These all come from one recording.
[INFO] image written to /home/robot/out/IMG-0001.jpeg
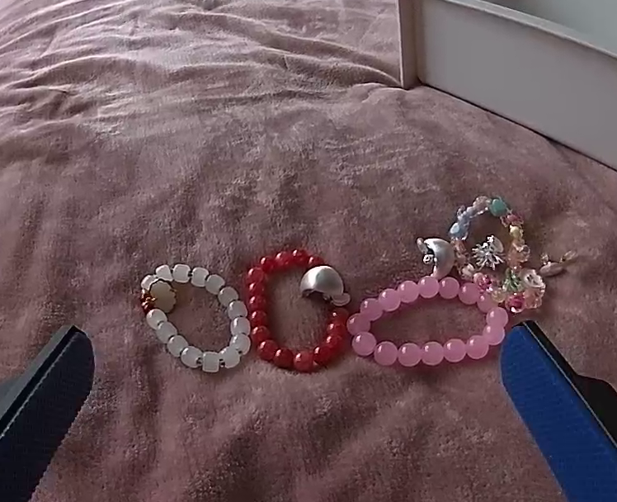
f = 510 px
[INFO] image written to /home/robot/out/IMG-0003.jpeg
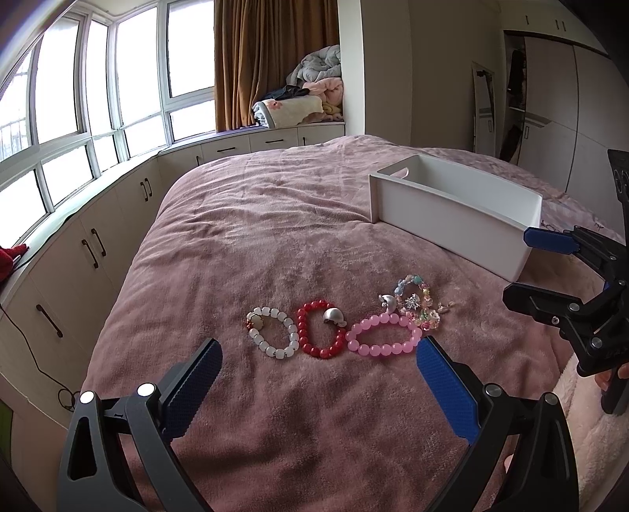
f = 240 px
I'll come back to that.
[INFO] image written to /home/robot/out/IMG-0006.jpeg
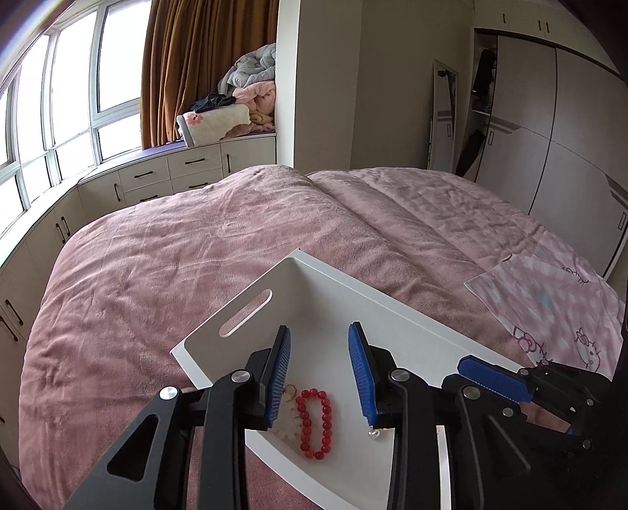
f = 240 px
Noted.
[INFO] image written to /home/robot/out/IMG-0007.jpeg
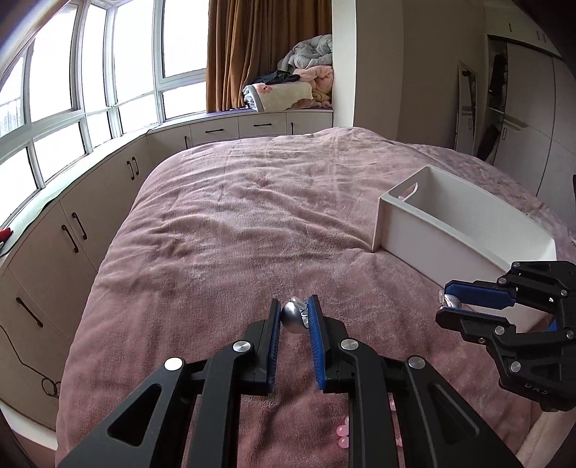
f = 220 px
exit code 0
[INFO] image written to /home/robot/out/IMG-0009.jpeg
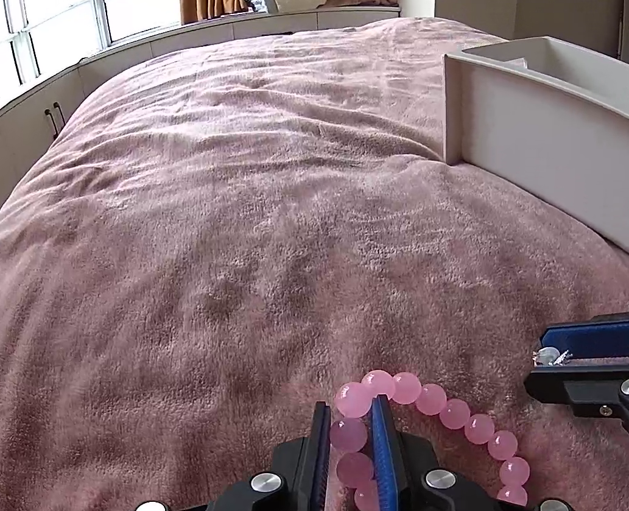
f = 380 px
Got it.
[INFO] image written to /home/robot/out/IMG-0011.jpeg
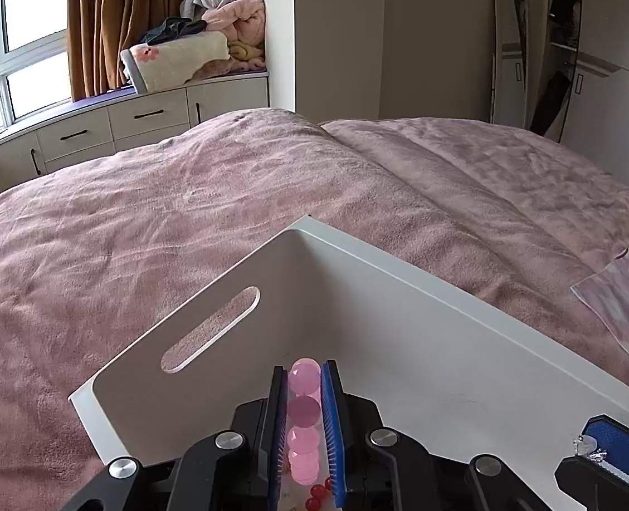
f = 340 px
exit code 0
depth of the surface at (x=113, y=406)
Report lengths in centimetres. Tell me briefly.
The surface at (x=113, y=406) is at a depth of 15.0 centimeters.
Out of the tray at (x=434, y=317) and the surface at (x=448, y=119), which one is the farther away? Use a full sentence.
Of the tray at (x=434, y=317) and the surface at (x=448, y=119), the more remote from the camera is the surface at (x=448, y=119).
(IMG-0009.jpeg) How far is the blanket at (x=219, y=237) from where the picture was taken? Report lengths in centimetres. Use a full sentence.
Along the camera's viewing axis, the blanket at (x=219, y=237) is 21.5 centimeters out.
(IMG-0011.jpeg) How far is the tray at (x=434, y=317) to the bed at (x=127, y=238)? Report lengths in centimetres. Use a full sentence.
The tray at (x=434, y=317) and the bed at (x=127, y=238) sit about 36.3 centimeters from each other.
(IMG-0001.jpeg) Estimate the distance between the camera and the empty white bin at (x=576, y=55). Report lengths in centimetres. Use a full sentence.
The z-distance from the camera to the empty white bin at (x=576, y=55) is 29.8 centimeters.
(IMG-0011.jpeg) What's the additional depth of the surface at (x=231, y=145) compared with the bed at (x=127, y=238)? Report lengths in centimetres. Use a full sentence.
Seen from the camera, the surface at (x=231, y=145) lies further off than the bed at (x=127, y=238) by about 13.5 centimeters.
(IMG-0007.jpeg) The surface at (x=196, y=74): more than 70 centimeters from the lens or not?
Yes.
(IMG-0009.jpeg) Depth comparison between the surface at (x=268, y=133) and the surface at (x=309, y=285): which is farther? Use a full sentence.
Between the surface at (x=268, y=133) and the surface at (x=309, y=285), the object deeper in the scene is the surface at (x=268, y=133).
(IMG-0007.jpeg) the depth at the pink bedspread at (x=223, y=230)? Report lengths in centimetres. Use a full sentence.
Relative to the camera, the pink bedspread at (x=223, y=230) sits at a depth of 33.9 centimeters.
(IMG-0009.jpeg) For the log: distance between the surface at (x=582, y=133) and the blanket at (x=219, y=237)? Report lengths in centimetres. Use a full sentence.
The surface at (x=582, y=133) and the blanket at (x=219, y=237) are 23.7 centimeters apart.
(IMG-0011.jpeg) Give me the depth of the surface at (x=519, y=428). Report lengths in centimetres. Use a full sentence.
The z-distance from the camera to the surface at (x=519, y=428) is 16.4 centimeters.
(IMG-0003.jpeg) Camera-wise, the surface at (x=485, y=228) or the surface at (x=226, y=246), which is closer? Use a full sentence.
Comparing the surface at (x=485, y=228) with the surface at (x=226, y=246), the nearer to the camera is the surface at (x=485, y=228).
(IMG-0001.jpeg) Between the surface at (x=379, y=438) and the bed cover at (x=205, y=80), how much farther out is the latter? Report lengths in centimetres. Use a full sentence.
Relative to the surface at (x=379, y=438), the bed cover at (x=205, y=80) is further back by 20.5 centimeters.
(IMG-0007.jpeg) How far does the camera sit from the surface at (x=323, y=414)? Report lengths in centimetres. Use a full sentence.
Seen from the camera, the surface at (x=323, y=414) lies at a depth of 16.1 centimeters.
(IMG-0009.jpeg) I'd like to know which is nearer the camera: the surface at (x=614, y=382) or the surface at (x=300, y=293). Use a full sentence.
Comparing how far the surface at (x=614, y=382) and the surface at (x=300, y=293) are from the camera, the nearer is the surface at (x=614, y=382).
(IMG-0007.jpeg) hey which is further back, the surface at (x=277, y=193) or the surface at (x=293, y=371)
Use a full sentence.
Between the surface at (x=277, y=193) and the surface at (x=293, y=371), the more distant from the lens is the surface at (x=277, y=193).
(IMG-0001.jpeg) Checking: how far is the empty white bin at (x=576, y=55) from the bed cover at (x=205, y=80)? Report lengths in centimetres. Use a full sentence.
The straight-line distance between the empty white bin at (x=576, y=55) and the bed cover at (x=205, y=80) is 30.5 centimeters.
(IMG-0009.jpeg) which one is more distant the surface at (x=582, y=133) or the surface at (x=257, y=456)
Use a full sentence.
As for the surface at (x=582, y=133) and the surface at (x=257, y=456), the farther away is the surface at (x=582, y=133).
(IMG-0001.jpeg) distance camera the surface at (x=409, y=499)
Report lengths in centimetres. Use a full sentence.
The range from the camera to the surface at (x=409, y=499) is 19.5 centimeters.
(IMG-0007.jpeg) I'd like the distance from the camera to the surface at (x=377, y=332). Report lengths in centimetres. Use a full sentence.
Relative to the camera, the surface at (x=377, y=332) sits at a depth of 22.0 centimeters.
